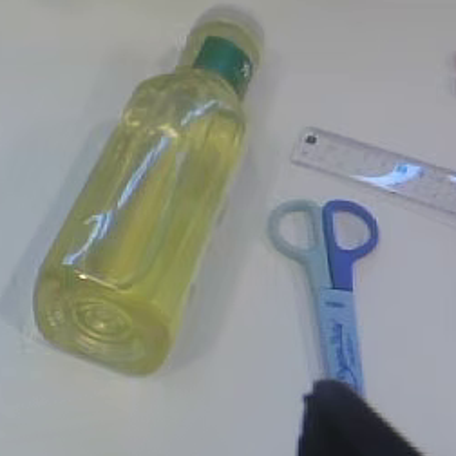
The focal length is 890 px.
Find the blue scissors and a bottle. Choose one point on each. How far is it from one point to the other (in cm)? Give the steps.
Blue scissors: at (328, 265), depth ≈ 42.6 cm
Bottle: at (120, 266), depth ≈ 35.3 cm
Gap in the image plane ≈ 10.0 cm
Depth gap = 42.6 − 35.3 = 7.3 cm
Total distance = √(gap in the image plane² + depth gap²) = √(10.0² + 7.3²) = 12.4 cm
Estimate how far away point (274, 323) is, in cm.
41.0
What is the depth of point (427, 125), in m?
0.50
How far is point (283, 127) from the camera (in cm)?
48.7
